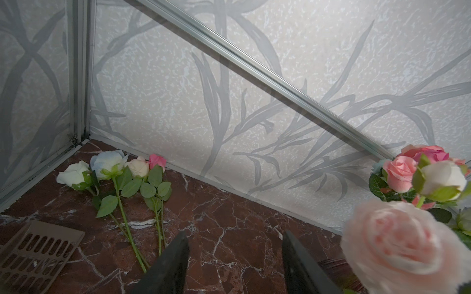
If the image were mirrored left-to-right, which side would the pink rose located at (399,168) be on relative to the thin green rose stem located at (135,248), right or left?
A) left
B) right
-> A
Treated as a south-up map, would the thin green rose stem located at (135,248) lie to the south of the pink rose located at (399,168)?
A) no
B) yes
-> A
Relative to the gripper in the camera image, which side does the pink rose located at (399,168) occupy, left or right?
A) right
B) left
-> A
